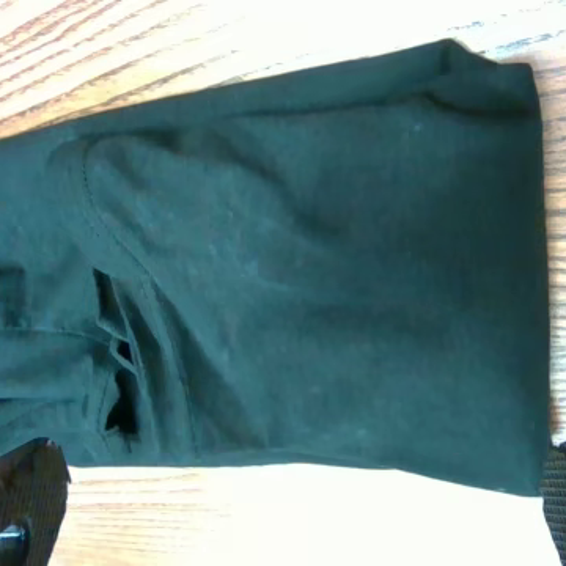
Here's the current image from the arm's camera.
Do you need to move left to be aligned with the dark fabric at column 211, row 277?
Yes.

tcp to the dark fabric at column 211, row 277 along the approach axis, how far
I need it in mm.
134

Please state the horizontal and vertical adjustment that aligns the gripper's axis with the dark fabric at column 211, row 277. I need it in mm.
42 to the left and 21 down

